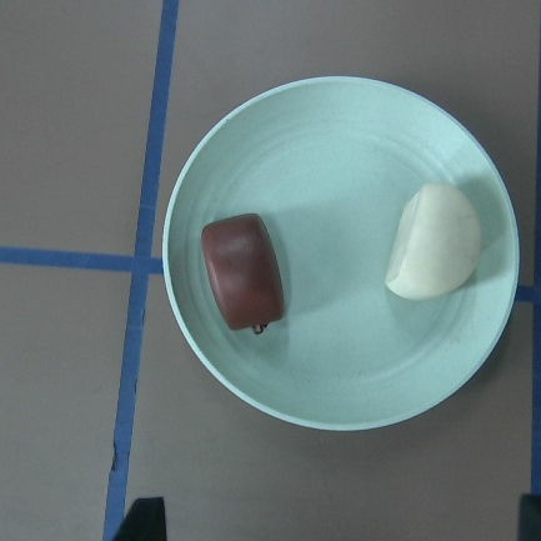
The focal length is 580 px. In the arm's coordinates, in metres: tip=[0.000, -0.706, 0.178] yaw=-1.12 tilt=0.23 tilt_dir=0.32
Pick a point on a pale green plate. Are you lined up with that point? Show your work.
Pale green plate: at (327, 155)
Going straight down, the gripper lands at: (306, 439)
Gap right in the image ≈ 0.015 m
Gap up in the image ≈ 0.168 m
Image right, in the arm's axes = (cos(yaw), sin(yaw)) = (cos(-1.12), sin(-1.12)) = (0.436, -0.900)
Image up, in the arm's axes = (-sin(yaw), cos(yaw)) = (0.900, 0.436)
Move = gap right × image right + gap up × image up = 0.015 × (0.436, -0.900) + 0.168 × (0.900, 0.436) = (0.158, 0.060) m
New position = tip + move = (0.000, -0.706) + (0.158, 0.060) = (0.158, -0.646) m
Length of the move = √(0.158² + 0.060²) = 0.169 m
Lined up (within 0.02 m)? 0.169 ≥ 0.02, so no
